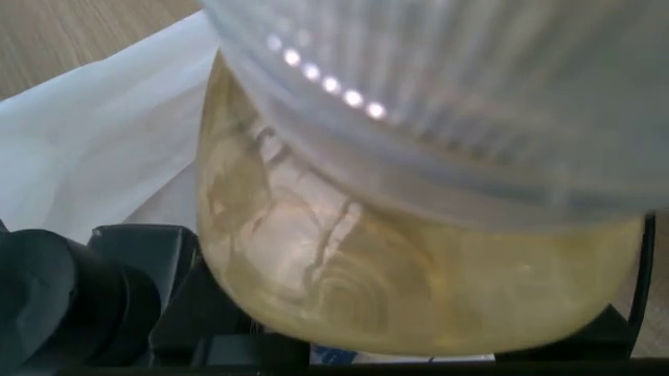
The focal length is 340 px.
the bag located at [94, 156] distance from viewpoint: 19.8cm
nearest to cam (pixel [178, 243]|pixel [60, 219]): pixel [178, 243]
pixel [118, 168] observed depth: 20.5cm
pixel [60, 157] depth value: 18.7cm
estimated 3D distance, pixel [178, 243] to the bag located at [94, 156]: 10.7cm
